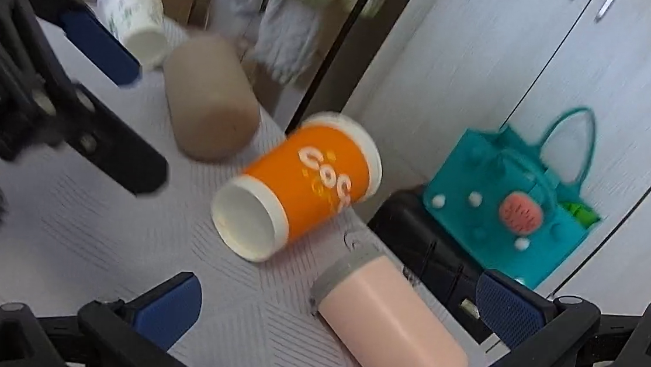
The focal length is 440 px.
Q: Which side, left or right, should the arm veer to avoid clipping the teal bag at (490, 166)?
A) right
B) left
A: B
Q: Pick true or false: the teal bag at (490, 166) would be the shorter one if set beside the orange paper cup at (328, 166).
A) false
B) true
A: A
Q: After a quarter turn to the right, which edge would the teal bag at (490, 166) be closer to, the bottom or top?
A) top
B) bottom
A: B
